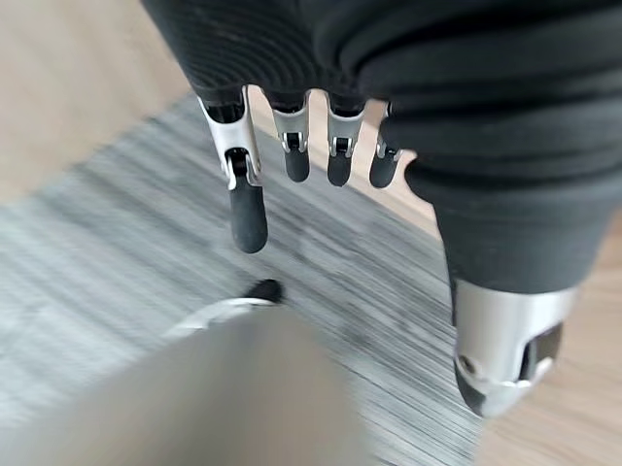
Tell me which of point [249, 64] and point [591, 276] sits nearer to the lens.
point [249, 64]
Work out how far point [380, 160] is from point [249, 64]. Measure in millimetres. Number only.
97
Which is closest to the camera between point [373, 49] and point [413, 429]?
point [373, 49]
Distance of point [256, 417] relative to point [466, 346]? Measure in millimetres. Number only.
95
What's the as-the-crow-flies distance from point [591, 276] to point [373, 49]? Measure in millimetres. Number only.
583
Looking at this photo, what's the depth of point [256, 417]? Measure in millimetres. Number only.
128
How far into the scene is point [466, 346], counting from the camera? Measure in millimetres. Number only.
74
